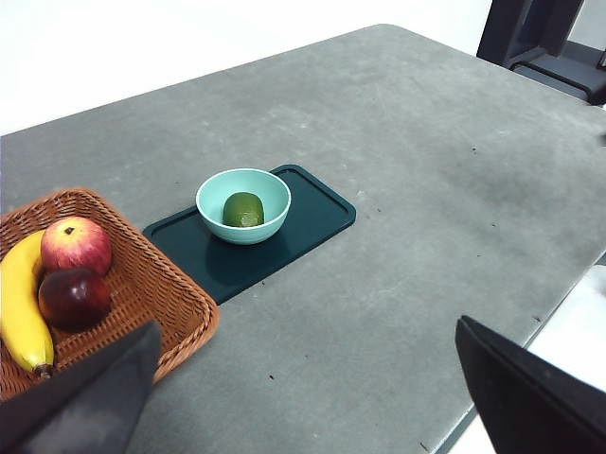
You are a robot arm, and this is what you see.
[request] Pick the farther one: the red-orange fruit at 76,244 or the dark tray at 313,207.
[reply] the dark tray
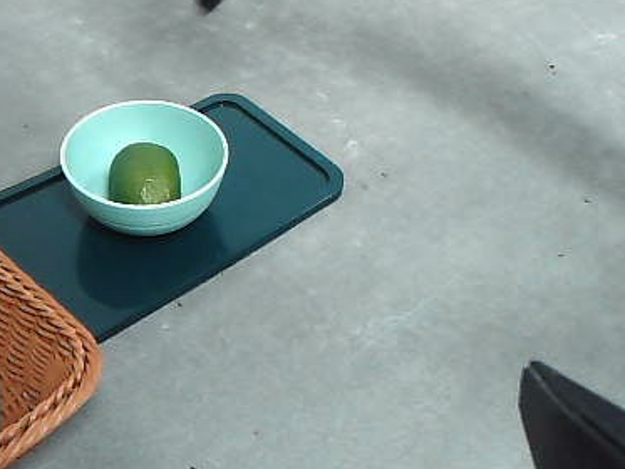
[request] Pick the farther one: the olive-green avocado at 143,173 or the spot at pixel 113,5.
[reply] the spot at pixel 113,5
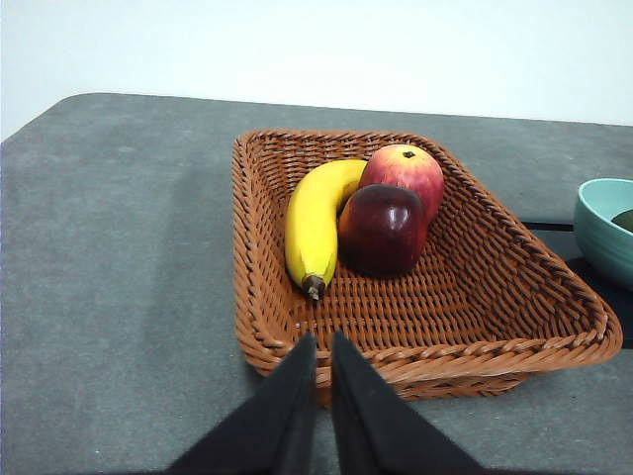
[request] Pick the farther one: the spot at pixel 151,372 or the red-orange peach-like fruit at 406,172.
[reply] the red-orange peach-like fruit at 406,172
